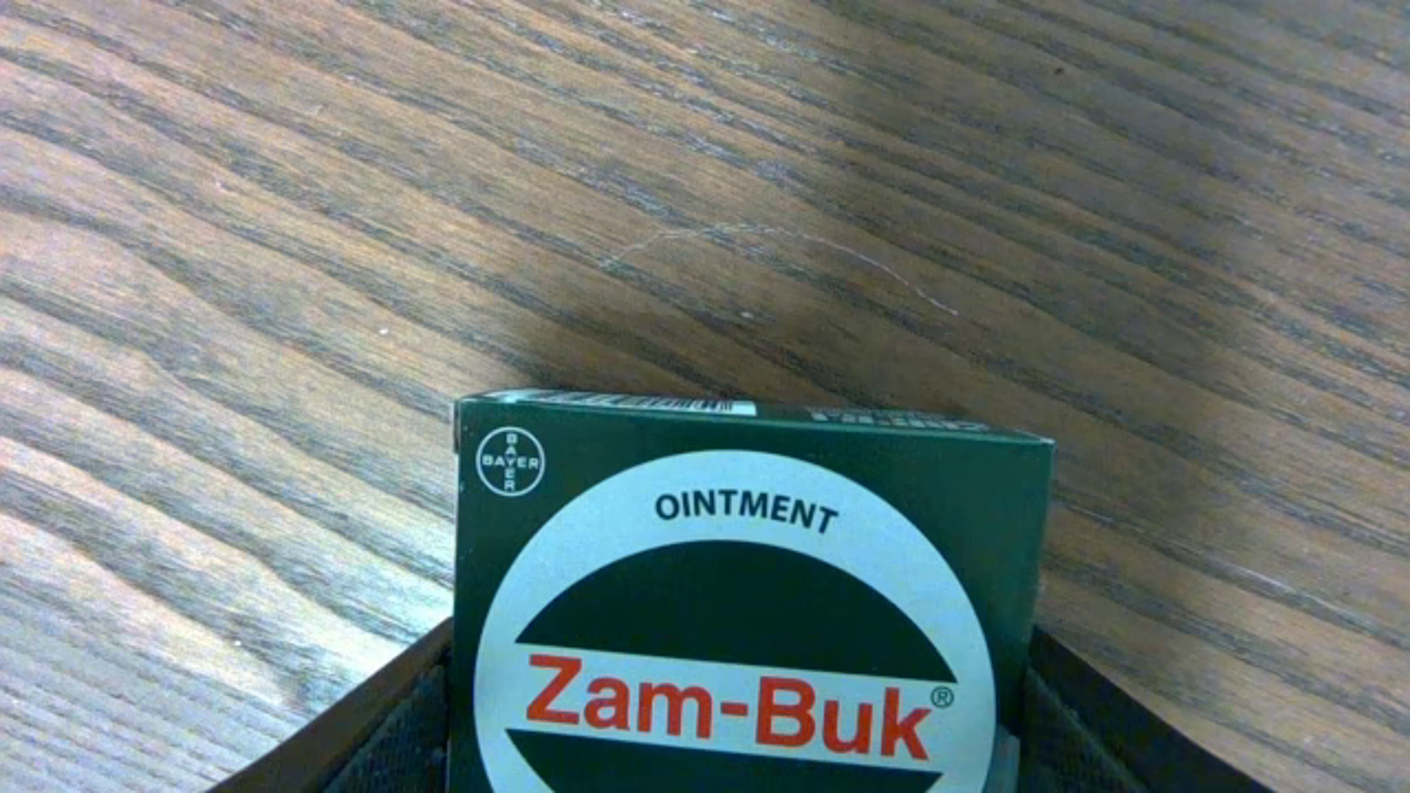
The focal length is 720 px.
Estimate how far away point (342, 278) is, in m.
0.10
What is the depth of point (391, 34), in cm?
10.3
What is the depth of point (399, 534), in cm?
10.6
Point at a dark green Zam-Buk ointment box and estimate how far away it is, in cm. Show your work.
Pixel: (745, 569)
Edges: (458, 590), (1035, 600)
Span in pixels = √((1035 - 458)² + (600 - 590)²) = 577 px
Actual span ≈ 6.1 cm
Distance from the camera = focal length × actual span / span in pixels = 720 × 6.1 / 577 = 7.6 cm
